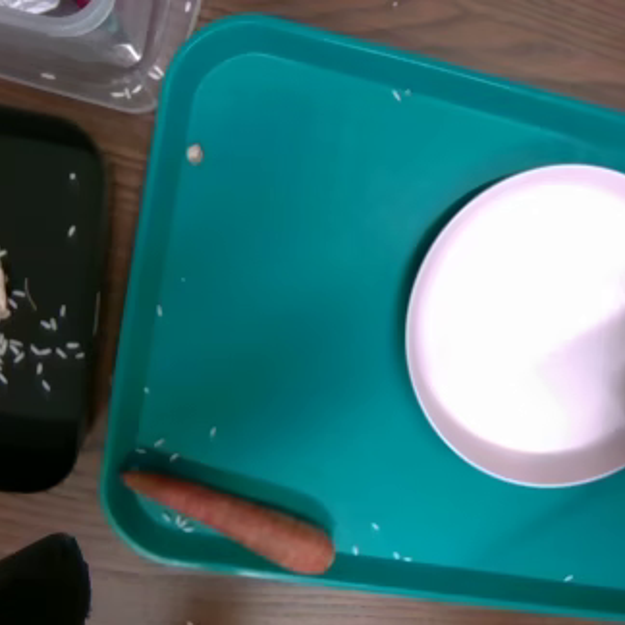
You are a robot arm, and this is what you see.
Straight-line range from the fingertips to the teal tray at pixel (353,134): 0.290 m.
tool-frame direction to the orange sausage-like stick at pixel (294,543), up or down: Down.
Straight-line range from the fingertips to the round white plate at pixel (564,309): 0.303 m.
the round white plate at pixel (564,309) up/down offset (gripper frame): Down by 0.071 m.
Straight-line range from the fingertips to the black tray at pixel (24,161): 0.320 m.
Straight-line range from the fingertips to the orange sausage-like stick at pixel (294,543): 0.275 m.
